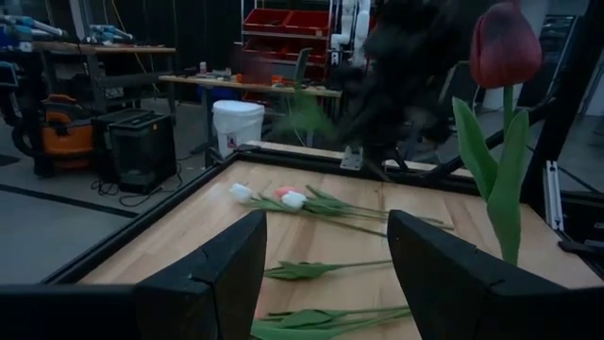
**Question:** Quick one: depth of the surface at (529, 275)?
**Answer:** Around 6.3 centimeters.

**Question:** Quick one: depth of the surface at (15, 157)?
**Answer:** Around 270.3 centimeters.

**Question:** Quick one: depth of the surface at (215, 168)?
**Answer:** Around 74.1 centimeters.

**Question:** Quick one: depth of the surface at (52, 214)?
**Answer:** Around 194.4 centimeters.

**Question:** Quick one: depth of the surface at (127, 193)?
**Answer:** Around 229.1 centimeters.

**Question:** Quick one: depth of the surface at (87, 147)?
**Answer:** Around 241.5 centimeters.

